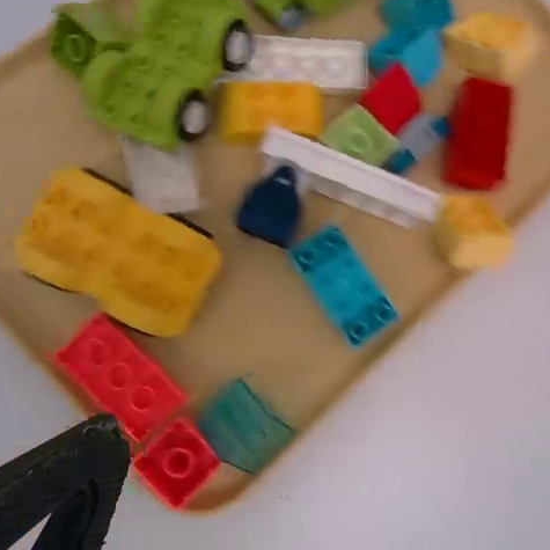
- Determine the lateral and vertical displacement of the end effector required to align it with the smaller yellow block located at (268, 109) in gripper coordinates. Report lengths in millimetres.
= left 40 / up 45
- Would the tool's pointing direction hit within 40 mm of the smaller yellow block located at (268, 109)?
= No
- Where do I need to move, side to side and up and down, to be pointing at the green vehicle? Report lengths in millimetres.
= left 88 / up 60
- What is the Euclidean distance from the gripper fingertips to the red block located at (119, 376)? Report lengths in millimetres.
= 176
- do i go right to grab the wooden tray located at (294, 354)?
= No
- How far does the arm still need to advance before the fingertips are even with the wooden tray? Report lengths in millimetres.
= 140
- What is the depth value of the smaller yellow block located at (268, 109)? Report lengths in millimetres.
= 255
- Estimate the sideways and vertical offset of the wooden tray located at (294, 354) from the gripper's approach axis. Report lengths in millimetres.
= left 25 / down 79
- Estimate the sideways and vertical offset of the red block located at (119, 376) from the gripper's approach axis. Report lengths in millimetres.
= left 112 / down 74
